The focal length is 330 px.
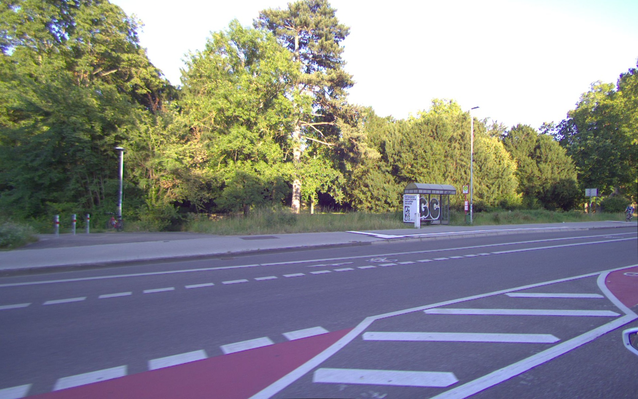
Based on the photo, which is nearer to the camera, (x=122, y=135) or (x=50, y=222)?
(x=50, y=222)

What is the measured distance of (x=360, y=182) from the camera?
57471 mm

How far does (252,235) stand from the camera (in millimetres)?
14273

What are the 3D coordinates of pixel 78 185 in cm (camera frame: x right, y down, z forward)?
(-1426, -94, 1919)

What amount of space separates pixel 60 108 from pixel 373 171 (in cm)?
4362

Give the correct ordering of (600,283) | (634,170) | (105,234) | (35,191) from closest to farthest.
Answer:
(600,283), (105,234), (35,191), (634,170)

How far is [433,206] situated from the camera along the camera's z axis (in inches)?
1010

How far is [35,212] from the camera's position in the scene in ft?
67.4

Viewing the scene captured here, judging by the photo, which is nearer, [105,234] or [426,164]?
[105,234]

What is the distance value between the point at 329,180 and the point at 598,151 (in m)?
52.6

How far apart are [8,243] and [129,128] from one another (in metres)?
10.3

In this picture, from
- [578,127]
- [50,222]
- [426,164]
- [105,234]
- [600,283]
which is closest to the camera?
[600,283]

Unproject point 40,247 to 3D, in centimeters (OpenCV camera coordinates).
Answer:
(-902, 139, 1050)

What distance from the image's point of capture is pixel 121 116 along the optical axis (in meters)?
19.8

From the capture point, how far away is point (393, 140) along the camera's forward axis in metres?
54.4

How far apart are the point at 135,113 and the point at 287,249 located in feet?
48.1

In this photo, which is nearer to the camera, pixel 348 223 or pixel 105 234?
pixel 105 234

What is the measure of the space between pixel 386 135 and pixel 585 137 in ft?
128

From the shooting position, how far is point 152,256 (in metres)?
9.51

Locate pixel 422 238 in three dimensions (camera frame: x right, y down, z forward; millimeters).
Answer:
(4512, 1566, 14543)

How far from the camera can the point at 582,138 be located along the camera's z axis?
204 feet

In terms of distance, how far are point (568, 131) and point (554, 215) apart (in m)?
61.5

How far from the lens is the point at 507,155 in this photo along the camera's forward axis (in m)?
57.1
